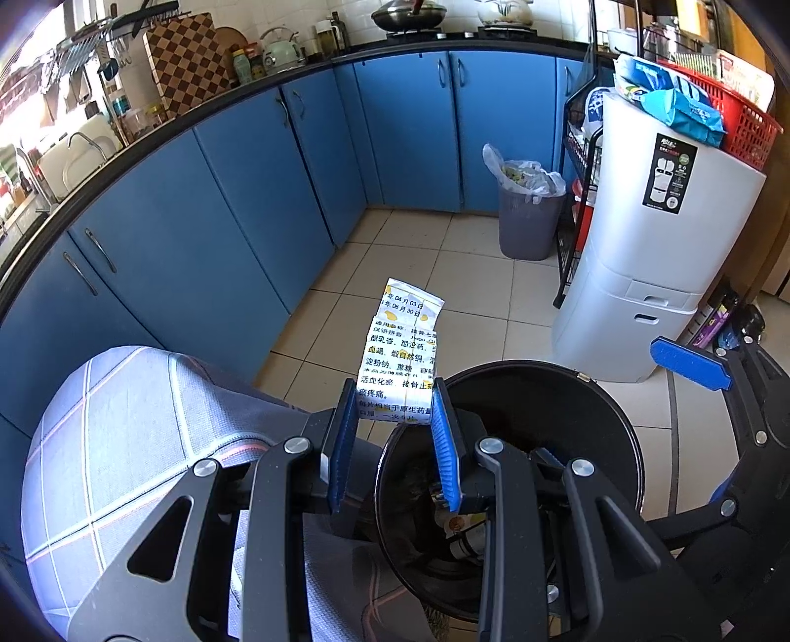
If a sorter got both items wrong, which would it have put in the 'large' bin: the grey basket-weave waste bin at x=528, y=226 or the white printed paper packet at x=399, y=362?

The white printed paper packet.

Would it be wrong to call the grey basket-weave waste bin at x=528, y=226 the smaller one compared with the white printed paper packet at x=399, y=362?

Yes.

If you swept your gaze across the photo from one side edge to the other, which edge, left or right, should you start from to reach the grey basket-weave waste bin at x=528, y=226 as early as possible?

Right.

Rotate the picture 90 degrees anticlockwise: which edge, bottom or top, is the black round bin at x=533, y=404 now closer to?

Top.

